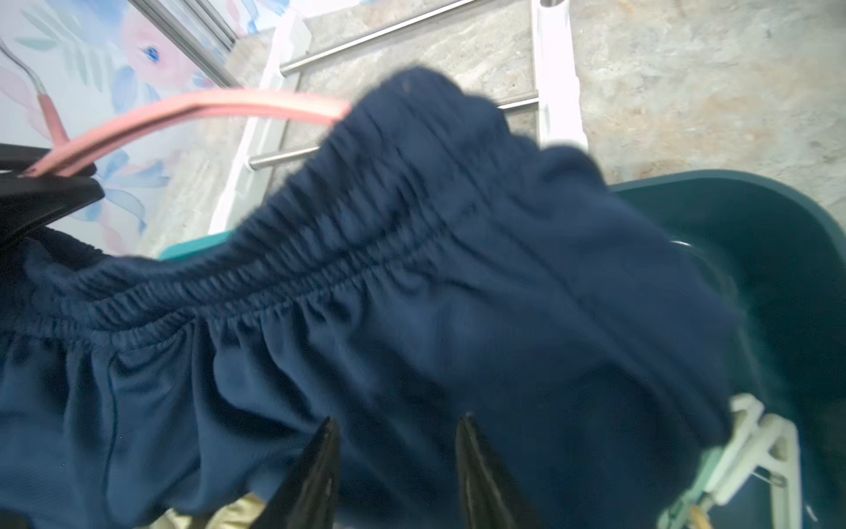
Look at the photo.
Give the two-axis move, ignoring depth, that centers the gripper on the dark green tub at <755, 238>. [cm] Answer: 21.6 to the right / 2.0 up
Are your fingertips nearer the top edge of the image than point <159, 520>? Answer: yes
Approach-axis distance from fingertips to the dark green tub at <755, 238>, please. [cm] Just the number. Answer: 11.0
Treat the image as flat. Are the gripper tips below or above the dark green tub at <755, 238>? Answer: below
